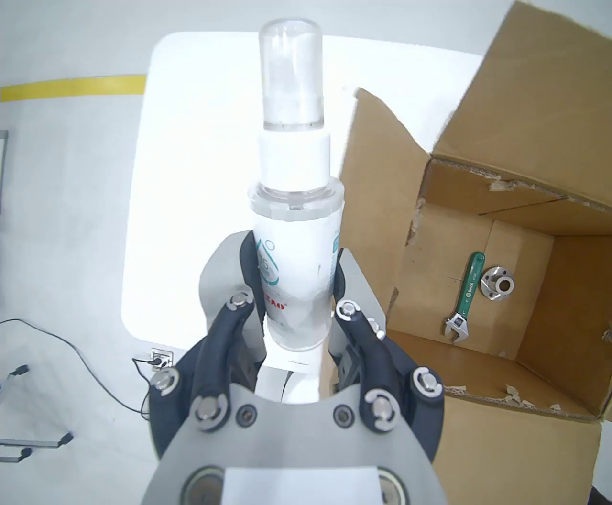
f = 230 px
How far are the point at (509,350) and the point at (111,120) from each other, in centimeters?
Around 169.7 cm.

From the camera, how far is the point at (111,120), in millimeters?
Around 1076 mm.

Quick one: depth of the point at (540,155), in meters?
Around 0.188 m.

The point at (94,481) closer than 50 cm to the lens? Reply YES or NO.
NO.

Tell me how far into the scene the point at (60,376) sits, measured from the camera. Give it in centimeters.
Around 114.7 cm.

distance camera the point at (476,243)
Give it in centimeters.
Around 36.8 cm.

